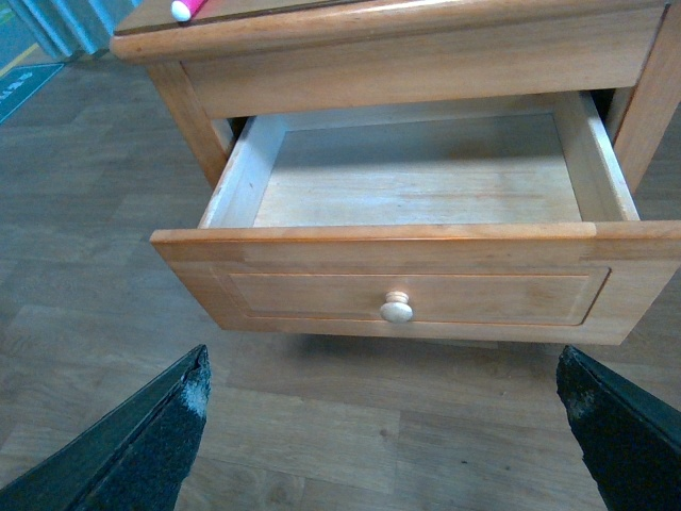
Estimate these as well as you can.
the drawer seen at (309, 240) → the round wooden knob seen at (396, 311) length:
9 cm.
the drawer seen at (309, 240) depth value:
29 cm.
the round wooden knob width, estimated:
2 cm.
